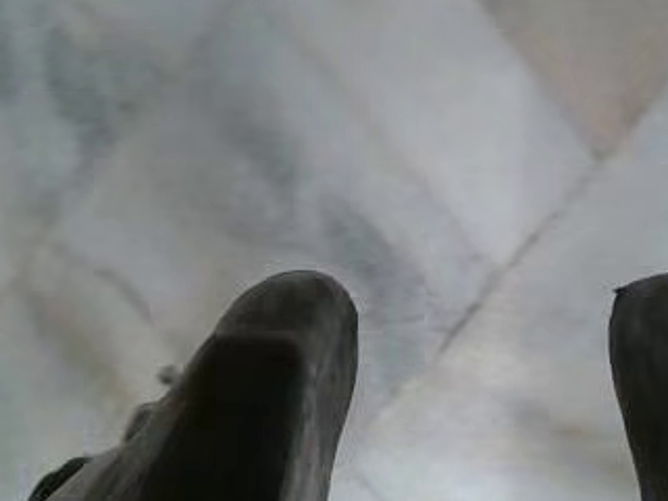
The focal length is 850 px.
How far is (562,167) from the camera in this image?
2.044 ft

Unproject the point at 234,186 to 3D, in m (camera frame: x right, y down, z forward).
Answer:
(-0.074, -0.049, 0.641)

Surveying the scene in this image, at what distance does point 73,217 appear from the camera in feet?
2.12

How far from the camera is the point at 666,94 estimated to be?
24.07 inches

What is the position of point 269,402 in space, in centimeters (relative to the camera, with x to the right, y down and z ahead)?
(-0.5, 1.2, 6.8)

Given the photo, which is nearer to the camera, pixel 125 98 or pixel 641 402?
pixel 641 402

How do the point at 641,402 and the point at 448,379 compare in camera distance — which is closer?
the point at 641,402

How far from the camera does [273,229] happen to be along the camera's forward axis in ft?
2.10

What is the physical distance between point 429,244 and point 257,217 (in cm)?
13.1

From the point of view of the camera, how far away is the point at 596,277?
0.62 meters

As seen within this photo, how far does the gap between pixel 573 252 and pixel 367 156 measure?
0.562 feet

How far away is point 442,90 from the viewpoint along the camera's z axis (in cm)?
62.9

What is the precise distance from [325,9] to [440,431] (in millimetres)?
328

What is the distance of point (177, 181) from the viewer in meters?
0.64

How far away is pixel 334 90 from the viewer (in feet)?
2.08

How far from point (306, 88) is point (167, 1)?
0.12 metres

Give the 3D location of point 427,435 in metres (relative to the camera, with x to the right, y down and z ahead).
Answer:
(0.071, 0.140, 0.633)

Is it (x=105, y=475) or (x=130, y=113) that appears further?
(x=130, y=113)

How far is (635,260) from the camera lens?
2.031ft

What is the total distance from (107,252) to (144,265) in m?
0.03

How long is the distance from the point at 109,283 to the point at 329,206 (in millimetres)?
174
